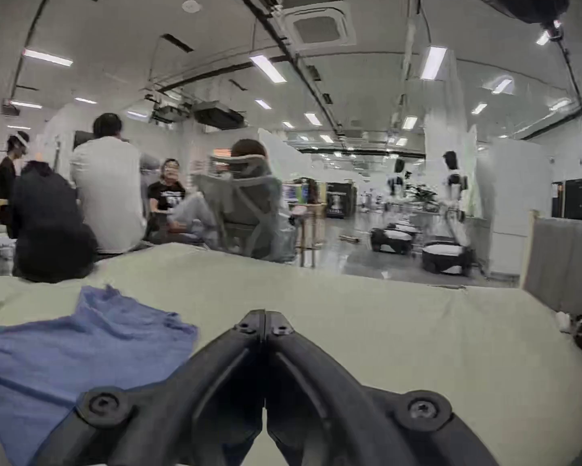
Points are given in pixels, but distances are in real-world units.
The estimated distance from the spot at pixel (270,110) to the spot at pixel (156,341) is 8.4 meters.
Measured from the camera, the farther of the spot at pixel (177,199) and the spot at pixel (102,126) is the spot at pixel (177,199).
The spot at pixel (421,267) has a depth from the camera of 2.9 meters.
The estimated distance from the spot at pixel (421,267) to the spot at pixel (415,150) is 5.3 meters.
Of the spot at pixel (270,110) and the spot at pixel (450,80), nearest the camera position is the spot at pixel (450,80).
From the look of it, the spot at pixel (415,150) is 6.6 meters from the camera.
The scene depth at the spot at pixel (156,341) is 0.4 meters.
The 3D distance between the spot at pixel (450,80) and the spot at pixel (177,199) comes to 6.8 meters.
